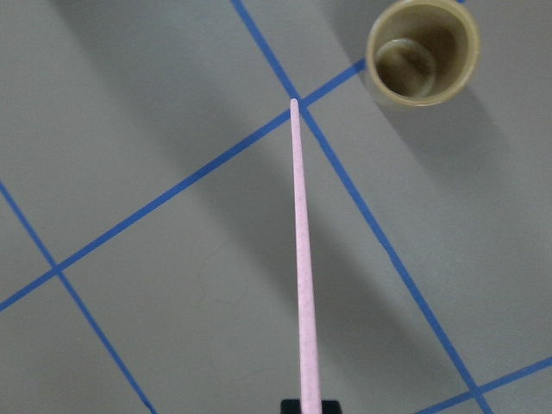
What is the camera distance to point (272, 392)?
526 mm

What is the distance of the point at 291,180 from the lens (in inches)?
18.37

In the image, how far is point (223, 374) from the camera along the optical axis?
0.534m

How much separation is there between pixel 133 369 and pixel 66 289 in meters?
0.145

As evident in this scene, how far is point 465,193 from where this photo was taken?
436mm

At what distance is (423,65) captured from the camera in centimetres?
41.4

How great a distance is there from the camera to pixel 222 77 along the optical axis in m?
0.456

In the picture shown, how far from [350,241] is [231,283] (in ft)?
0.523

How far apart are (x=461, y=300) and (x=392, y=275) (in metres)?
0.082

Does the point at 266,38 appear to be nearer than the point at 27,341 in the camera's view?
Yes

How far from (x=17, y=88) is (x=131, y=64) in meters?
0.161

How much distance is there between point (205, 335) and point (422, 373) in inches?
10.87

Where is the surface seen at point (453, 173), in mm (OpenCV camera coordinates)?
(192, -35, 434)

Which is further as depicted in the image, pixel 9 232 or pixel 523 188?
pixel 9 232

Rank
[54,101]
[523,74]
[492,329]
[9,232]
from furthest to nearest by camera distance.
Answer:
[9,232]
[54,101]
[492,329]
[523,74]

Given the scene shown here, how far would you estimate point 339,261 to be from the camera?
476 millimetres

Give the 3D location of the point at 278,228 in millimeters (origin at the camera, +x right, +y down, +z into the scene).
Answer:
(1, 28, 481)

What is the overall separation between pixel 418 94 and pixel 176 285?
14.62 inches

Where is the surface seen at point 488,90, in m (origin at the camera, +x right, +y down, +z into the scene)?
(0.219, -0.120, 0.412)

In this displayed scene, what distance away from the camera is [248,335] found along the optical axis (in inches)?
20.36

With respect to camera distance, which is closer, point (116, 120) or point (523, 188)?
point (523, 188)

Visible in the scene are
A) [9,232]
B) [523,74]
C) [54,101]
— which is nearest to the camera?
[523,74]

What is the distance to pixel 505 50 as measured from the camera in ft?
1.318
